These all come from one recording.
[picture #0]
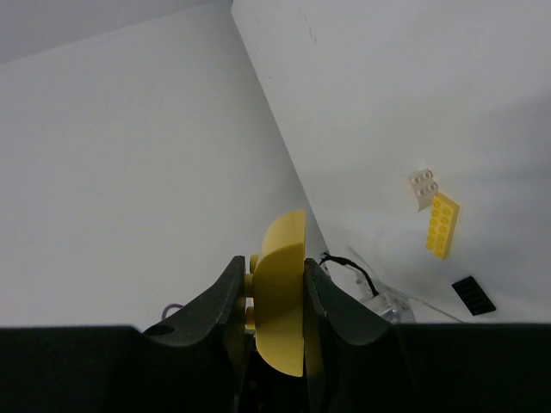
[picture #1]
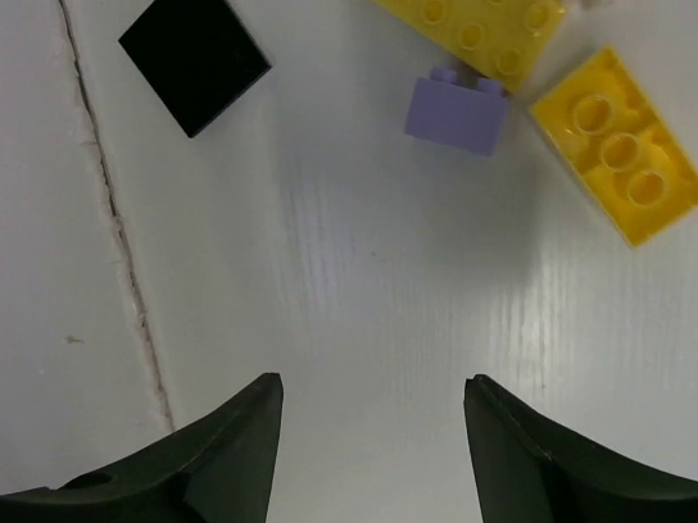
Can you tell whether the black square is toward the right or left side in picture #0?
right
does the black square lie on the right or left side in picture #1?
left
